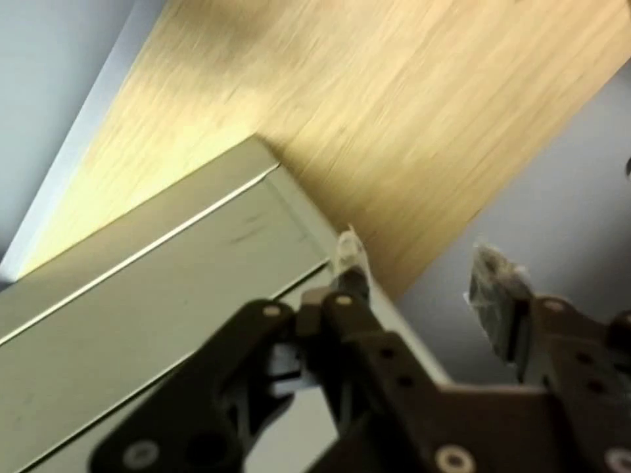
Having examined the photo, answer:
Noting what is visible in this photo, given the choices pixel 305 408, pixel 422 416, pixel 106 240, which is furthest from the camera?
pixel 106 240

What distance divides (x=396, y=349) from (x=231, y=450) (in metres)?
0.04

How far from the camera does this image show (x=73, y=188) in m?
0.30

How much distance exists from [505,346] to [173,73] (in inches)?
9.09

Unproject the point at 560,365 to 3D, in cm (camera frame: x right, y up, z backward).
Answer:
(4.8, -2.5, -9.4)

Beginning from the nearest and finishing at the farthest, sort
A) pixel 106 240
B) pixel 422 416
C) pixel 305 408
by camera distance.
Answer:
1. pixel 422 416
2. pixel 305 408
3. pixel 106 240

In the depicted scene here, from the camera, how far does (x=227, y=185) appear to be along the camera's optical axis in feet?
1.11

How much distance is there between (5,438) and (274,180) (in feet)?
0.75

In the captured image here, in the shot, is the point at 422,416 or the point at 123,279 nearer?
the point at 422,416

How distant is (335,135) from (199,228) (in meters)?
0.14

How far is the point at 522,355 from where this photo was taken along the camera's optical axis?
13.1cm

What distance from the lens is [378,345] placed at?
0.10 m

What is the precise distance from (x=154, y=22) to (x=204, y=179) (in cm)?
11.5

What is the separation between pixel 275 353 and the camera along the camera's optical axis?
0.365ft

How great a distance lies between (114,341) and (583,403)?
287mm

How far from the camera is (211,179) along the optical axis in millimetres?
343

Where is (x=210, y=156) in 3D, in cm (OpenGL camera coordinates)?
(-7.4, 5.7, -34.2)

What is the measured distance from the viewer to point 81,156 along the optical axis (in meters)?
0.29

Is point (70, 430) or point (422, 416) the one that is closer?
point (422, 416)

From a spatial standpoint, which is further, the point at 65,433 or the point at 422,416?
the point at 65,433

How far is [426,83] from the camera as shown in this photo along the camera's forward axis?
0.42m

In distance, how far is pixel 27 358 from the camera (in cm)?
31.4

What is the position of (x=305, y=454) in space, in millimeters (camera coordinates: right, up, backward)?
(-5, -115, -254)
